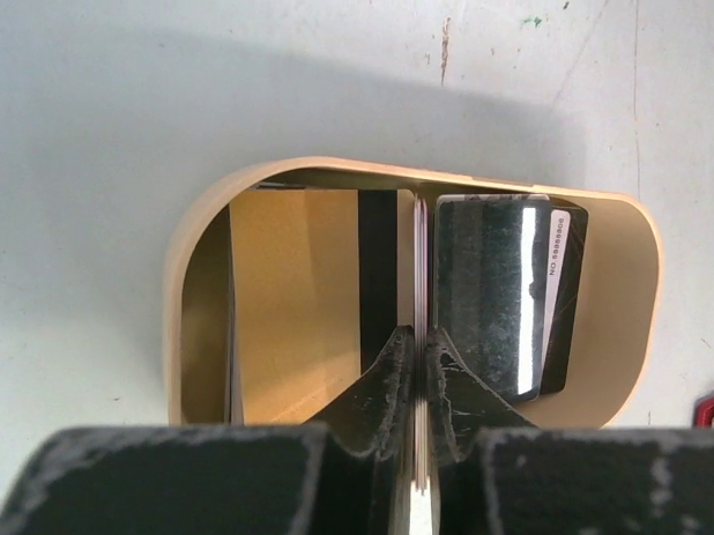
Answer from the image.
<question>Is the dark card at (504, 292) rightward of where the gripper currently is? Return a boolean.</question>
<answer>true</answer>
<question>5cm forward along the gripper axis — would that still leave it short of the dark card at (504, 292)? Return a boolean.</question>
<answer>false</answer>
